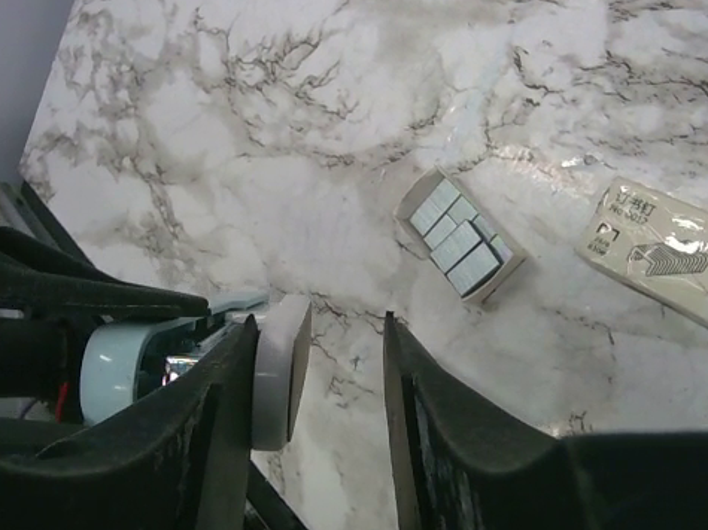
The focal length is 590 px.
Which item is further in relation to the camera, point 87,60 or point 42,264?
point 87,60

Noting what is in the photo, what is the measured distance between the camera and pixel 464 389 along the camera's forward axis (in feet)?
0.33

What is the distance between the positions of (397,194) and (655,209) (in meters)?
0.12

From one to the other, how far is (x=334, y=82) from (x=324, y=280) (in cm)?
11.1

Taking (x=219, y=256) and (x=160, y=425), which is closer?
(x=160, y=425)

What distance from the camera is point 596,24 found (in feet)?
0.76

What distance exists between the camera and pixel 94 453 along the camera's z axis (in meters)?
0.07

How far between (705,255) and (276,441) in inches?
5.59

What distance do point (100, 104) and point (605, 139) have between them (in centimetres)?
44.4

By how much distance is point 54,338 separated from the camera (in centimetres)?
20.9

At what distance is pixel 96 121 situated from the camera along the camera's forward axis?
516 millimetres

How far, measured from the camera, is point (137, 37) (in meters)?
0.49

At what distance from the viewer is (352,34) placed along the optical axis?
0.32 m

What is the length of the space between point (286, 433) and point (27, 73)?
2.076ft

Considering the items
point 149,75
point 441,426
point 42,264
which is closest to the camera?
point 441,426

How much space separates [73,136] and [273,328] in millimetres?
485

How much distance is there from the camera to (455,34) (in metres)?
0.28

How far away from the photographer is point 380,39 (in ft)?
1.00

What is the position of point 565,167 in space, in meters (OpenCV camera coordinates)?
(0.084, -0.039, 0.232)

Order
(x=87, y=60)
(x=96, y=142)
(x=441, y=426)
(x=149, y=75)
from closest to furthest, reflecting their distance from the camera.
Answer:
(x=441, y=426)
(x=149, y=75)
(x=96, y=142)
(x=87, y=60)

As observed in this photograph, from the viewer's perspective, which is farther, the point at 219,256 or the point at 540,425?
the point at 219,256

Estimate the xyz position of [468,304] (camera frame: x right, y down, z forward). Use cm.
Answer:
(4.9, 1.7, 25.1)

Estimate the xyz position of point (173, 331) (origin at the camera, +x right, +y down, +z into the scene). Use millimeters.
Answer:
(-44, 16, 143)
